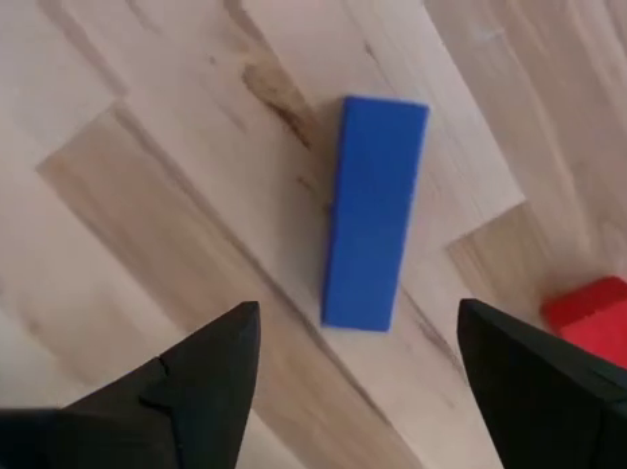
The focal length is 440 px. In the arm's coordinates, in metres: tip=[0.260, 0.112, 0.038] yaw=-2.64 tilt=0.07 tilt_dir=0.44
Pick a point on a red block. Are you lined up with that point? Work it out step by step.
Red block: pixel (606, 327)
Spot straight below the gripper: (362, 261)
Error right in the picture ≈ 0.086 m
Error up in the picture ≈ -0.024 m
Picture right, in the arm's axes = (cos(yaw), sin(yaw)) = (cos(-2.64), sin(-2.64)) = (-0.877, -0.481)
Picture up, in the arm's axes = (-sin(yaw), cos(yaw)) = (0.481, -0.877)
Move = error right × picture right + error up × picture up = 0.086 × (-0.877, -0.481) + (-0.024) × (0.481, -0.877) = (-0.087, -0.020) m
Goal = tip + move = (0.260, 0.112) + (-0.087, -0.020) = (0.173, 0.092) m
Length of the move = √((-0.087)² + (-0.020)²) = 0.089 m
Lined up (within 0.02 m)? 0.089 ≥ 0.02, so no
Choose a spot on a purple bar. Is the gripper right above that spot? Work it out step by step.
Purple bar: pixel (374, 212)
Spot straight below the gripper: (362, 261)
Error right in the picture ≈ 0.003 m
Error up in the picture ≈ 0.016 m
Picture right, in the arm's axes = (cos(yaw), sin(yaw)) = (cos(-2.64), sin(-2.64)) = (-0.877, -0.481)
Picture up, in the arm's axes = (-sin(yaw), cos(yaw)) = (0.481, -0.877)
Move = error right × picture right + error up × picture up = 0.003 × (-0.877, -0.481) + 0.016 × (0.481, -0.877) = (0.005, -0.015) m
Goal = tip + move = (0.260, 0.112) + (0.005, -0.015) = (0.265, 0.097) m
Length of the move = √(0.005² + (-0.015)²) = 0.016 m
Lined up (within 0.02 m)? 0.016 < 0.02, so yes
